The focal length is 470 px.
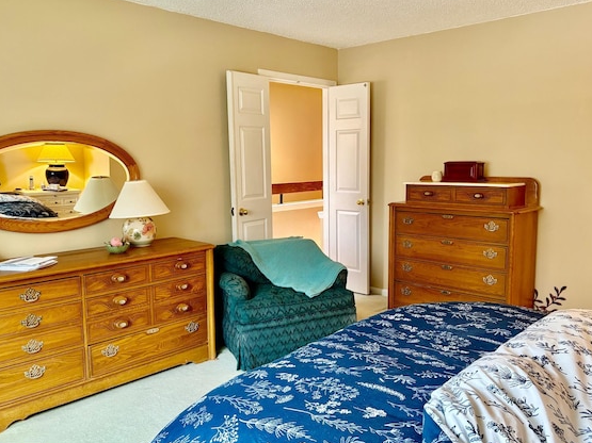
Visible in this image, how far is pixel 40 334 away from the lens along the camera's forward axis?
2675 mm

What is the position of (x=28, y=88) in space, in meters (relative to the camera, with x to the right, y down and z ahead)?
(-1.70, -0.84, 3.03)

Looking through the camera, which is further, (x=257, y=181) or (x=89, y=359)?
(x=257, y=181)

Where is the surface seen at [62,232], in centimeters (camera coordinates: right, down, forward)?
(-158, 8, 324)

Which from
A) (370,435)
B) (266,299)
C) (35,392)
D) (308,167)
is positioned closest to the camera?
(370,435)

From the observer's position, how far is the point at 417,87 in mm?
4575

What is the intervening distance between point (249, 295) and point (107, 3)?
2298mm

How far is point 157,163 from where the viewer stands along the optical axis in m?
3.73

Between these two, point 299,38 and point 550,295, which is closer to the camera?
point 550,295

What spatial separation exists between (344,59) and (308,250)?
2424mm

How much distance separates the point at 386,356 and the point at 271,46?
3.54 m

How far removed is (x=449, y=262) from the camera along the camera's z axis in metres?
3.89

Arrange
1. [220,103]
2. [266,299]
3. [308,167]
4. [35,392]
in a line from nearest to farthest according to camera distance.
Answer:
[35,392] → [266,299] → [220,103] → [308,167]

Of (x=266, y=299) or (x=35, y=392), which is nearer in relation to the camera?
(x=35, y=392)

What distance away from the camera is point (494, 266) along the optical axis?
3.65 metres

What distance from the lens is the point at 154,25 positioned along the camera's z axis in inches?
143

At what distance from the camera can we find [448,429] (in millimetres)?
1099

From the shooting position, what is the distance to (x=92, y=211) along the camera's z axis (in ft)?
11.1

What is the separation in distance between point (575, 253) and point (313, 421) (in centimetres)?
328

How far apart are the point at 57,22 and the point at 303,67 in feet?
7.75

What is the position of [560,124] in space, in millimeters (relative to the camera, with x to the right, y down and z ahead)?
(2121, -782, 3747)

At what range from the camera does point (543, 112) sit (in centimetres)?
383

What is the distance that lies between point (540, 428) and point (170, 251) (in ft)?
8.37
